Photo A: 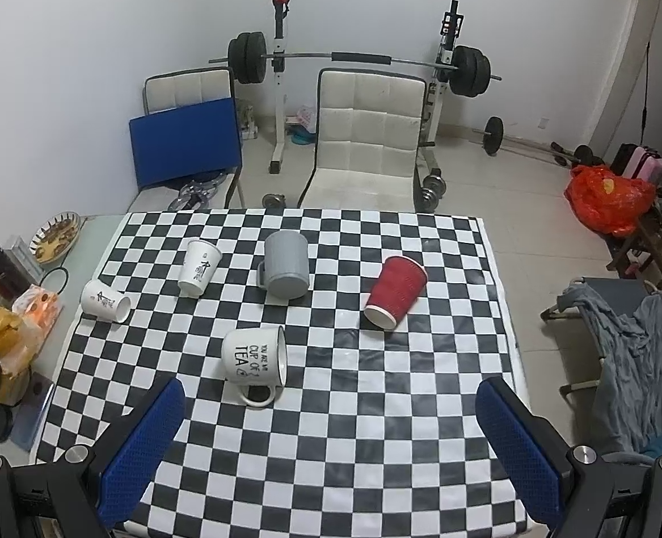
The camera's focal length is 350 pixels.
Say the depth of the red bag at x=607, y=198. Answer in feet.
About 5.6 ft.
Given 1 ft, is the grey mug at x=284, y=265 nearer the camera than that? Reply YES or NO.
NO.
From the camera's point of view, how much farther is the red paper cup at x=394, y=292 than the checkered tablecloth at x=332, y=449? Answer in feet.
About 0.3 ft.
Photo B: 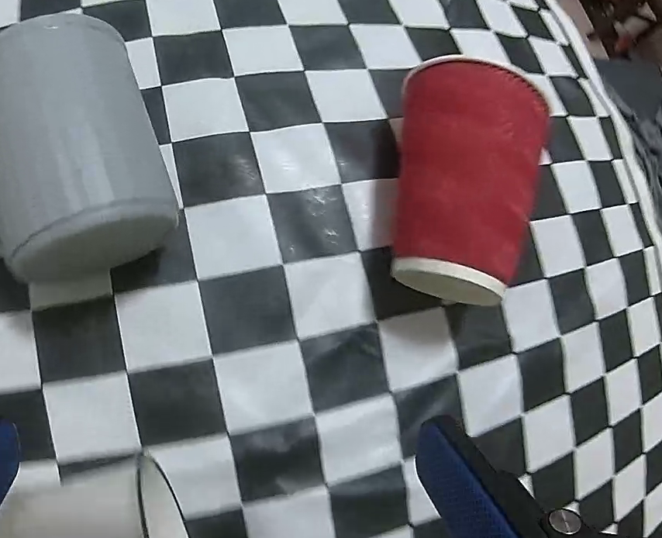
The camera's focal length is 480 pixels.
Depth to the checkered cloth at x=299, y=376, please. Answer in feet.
About 0.8 ft.
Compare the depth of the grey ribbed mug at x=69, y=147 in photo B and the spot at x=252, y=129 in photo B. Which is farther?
The spot at x=252, y=129 in photo B.
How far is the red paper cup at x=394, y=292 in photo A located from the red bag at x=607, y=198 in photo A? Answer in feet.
About 6.8 ft.
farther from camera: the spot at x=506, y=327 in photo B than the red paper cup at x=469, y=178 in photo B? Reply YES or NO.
YES.
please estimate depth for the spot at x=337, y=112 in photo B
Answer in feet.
About 0.9 ft.
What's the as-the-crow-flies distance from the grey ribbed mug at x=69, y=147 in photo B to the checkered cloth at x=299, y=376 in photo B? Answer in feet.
About 0.5 ft.
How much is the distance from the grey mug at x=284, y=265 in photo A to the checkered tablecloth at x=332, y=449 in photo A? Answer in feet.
About 1.1 ft.
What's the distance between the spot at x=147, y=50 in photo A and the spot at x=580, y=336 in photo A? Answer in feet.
About 8.2 ft.
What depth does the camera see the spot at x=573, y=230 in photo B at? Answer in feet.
About 1.1 ft.
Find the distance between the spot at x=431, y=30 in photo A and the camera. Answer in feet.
About 6.1 ft.
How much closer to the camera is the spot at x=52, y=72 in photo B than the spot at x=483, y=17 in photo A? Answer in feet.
5.2 ft.
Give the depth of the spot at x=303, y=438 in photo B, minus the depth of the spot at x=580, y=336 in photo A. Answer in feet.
-3.9 ft.
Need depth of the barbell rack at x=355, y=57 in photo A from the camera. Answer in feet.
About 5.8 ft.
